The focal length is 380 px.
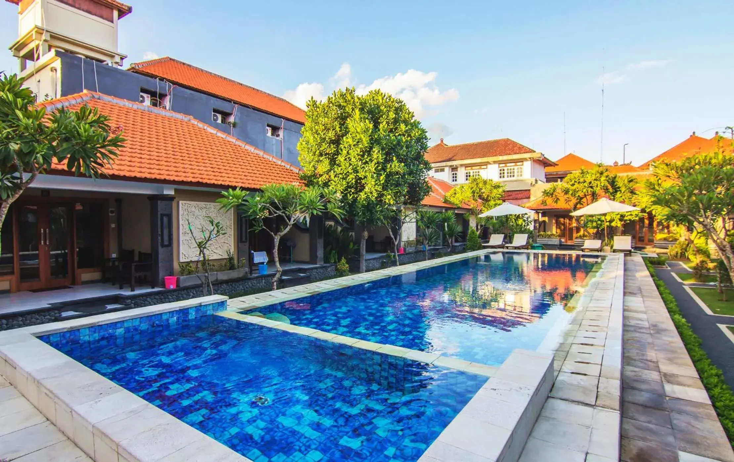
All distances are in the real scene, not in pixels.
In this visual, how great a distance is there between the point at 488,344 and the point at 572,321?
2153 mm

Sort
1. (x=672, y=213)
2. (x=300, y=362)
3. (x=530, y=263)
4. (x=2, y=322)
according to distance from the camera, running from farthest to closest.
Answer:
(x=530, y=263) → (x=672, y=213) → (x=2, y=322) → (x=300, y=362)

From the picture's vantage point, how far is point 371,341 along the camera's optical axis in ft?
22.4

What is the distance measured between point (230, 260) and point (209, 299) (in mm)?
3686

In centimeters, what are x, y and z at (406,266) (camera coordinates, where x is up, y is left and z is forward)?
(-141, -157, 1480)

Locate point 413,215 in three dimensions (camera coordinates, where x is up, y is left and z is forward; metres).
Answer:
(0.84, -2.59, 20.83)

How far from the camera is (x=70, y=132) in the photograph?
5059mm

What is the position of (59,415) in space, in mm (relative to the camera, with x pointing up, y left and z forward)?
(-1848, 3076, 3758)

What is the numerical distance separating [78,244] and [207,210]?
147 inches

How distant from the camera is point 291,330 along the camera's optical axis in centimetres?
693

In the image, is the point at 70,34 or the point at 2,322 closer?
the point at 2,322

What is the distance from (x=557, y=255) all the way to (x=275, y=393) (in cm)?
1948

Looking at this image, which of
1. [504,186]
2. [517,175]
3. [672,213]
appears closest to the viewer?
[672,213]

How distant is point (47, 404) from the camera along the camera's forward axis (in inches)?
157

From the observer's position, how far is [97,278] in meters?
11.2

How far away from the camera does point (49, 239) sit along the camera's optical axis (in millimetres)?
10234

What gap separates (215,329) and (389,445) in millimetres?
4817

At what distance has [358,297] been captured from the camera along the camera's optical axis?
10.3m

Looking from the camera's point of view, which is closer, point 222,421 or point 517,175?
point 222,421

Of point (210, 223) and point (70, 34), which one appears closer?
point (210, 223)

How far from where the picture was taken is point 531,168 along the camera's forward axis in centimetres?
3669

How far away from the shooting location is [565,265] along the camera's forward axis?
17281 mm

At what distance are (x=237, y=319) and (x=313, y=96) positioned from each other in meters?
9.16
